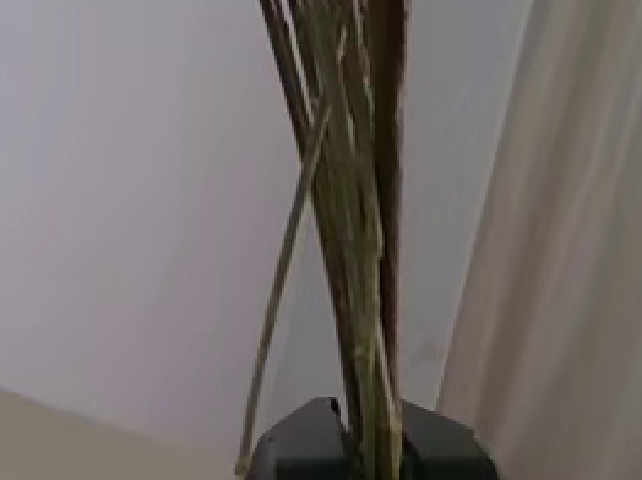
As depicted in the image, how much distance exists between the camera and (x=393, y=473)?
0.078m

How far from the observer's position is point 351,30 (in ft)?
0.282

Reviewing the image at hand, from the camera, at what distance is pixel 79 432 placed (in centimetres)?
78.3

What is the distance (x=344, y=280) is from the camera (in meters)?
0.081

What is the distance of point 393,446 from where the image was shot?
3.08 inches

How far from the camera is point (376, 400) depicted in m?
0.080
